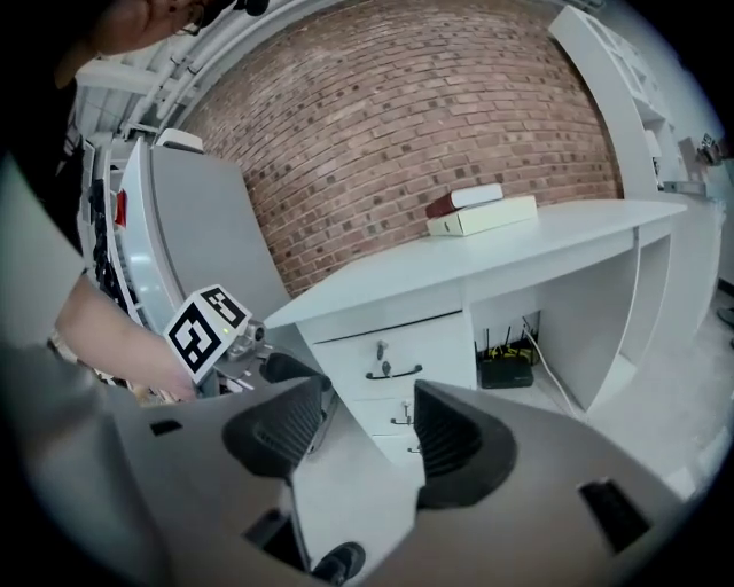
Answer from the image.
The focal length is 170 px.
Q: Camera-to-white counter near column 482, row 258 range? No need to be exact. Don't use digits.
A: Eight inches
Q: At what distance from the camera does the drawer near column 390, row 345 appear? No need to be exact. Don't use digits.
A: Twelve inches
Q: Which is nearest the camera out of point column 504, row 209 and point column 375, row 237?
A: Point column 504, row 209
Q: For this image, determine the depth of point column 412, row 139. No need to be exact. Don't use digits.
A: Twenty-three inches
